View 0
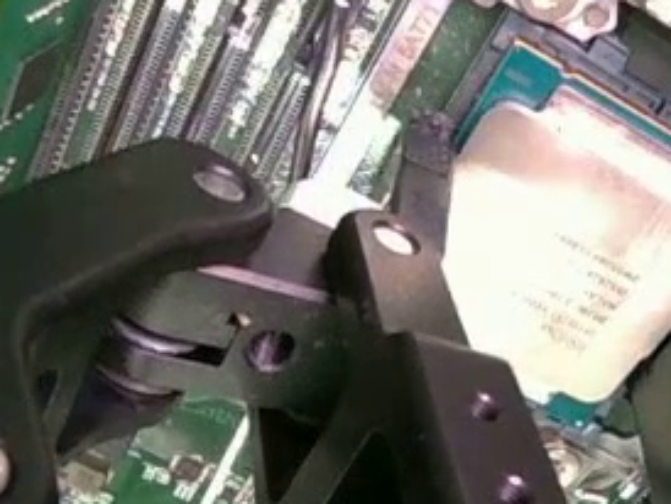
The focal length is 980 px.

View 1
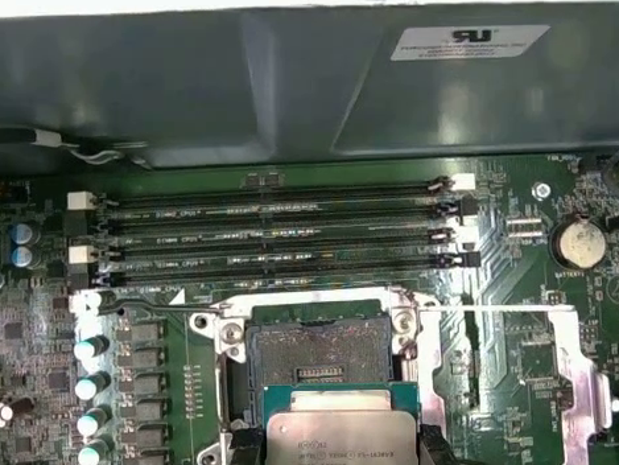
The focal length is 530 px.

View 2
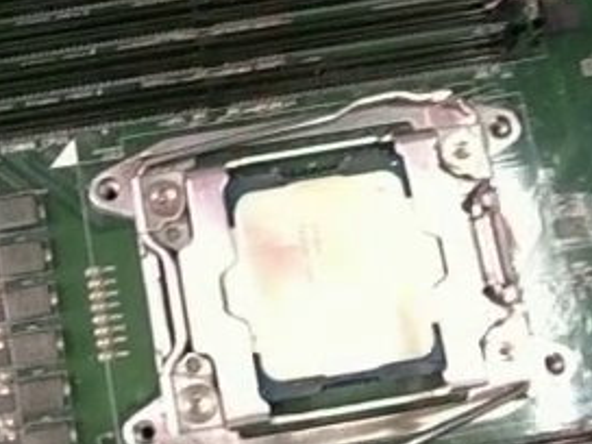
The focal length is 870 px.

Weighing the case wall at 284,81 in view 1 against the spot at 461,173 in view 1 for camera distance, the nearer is the case wall at 284,81 in view 1.
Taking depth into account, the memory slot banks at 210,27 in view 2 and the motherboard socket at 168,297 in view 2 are 6.6 cm apart.
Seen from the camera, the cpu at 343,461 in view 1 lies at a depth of 14.5 cm.
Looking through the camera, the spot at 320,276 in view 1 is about 21.5 cm away.
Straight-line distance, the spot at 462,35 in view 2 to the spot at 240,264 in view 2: 7.7 cm.
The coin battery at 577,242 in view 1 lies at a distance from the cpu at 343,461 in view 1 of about 13.9 cm.
